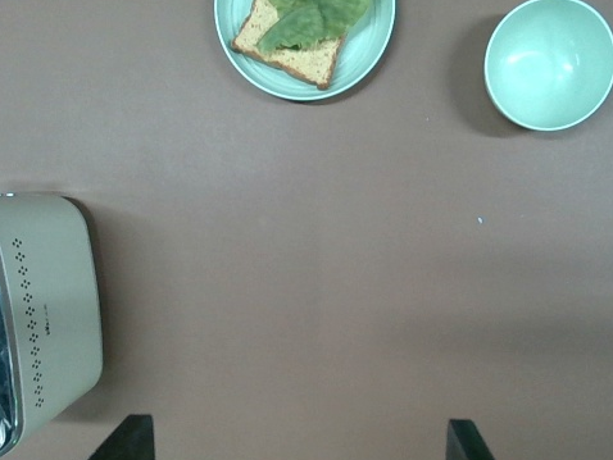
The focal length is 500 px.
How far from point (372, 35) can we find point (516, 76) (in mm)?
166

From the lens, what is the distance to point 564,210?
56.6 centimetres

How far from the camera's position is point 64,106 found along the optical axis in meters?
0.609

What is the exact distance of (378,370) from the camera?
601mm

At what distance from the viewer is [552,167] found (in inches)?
22.17

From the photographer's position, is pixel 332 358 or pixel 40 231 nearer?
pixel 40 231

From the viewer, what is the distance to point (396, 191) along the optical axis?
0.582 meters

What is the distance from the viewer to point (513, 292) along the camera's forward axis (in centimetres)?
57.9

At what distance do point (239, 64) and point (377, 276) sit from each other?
0.949 feet

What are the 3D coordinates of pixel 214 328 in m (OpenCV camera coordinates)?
(-0.113, 0.122, 0.615)

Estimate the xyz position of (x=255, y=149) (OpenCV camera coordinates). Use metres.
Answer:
(-0.059, -0.094, 0.593)

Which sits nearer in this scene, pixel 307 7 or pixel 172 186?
pixel 307 7

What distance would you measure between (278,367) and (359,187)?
0.242 metres

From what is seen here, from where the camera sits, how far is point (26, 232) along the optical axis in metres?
0.497

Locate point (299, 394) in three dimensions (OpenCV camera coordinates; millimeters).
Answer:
(-9, 206, 613)

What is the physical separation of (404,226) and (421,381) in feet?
0.633

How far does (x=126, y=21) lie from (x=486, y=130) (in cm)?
43.3

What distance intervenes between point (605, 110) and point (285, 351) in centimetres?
46.9

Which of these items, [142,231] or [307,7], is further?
[142,231]

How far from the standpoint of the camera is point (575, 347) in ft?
1.892

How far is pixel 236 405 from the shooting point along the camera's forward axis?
2.038 ft
